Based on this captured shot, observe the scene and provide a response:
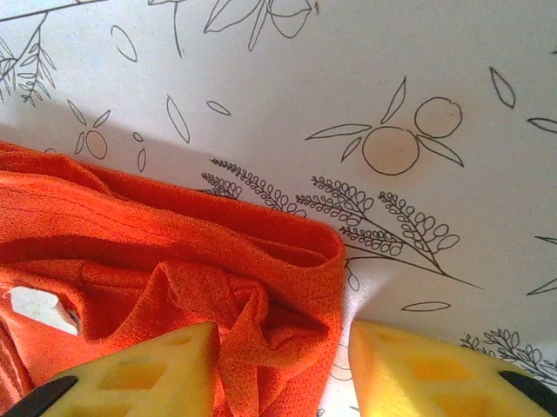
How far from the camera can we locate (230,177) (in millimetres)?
91

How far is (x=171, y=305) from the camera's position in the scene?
97mm

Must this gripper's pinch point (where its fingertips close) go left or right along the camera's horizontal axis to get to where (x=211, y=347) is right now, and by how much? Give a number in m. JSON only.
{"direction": "left", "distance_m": 0.018}

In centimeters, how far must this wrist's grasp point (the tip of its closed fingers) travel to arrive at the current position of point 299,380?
1.4

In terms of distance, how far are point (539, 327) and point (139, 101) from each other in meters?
0.112

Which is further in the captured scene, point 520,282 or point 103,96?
point 103,96

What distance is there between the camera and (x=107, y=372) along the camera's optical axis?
0.065 m

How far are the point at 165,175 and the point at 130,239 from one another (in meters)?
0.022

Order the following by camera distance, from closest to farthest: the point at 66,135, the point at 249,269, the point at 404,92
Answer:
the point at 404,92 → the point at 249,269 → the point at 66,135

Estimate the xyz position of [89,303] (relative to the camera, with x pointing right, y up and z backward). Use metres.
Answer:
(-0.059, -0.030, -0.104)

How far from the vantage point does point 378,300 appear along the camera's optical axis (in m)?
0.086

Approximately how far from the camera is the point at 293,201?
86 millimetres

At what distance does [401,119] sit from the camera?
0.069 meters

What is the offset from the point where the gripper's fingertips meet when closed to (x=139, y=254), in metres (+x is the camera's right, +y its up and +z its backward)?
(-0.044, 0.022, -0.009)

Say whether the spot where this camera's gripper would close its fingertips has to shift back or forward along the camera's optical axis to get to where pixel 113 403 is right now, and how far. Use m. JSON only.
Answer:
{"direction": "back", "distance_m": 0.035}

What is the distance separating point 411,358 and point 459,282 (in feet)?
0.066

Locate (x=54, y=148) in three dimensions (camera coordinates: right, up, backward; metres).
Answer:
(-0.078, 0.021, -0.116)

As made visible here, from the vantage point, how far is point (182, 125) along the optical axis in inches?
3.60

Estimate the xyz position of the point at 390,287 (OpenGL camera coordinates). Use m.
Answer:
(0.027, -0.020, -0.083)

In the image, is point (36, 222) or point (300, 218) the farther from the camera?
point (36, 222)

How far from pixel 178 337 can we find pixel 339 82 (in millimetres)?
69

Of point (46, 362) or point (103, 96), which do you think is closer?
point (103, 96)

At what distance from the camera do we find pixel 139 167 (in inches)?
4.05

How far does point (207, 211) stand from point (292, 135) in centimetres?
3.2

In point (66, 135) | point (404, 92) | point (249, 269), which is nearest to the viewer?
point (404, 92)

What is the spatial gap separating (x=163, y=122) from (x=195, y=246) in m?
0.035

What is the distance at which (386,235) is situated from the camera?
79 millimetres
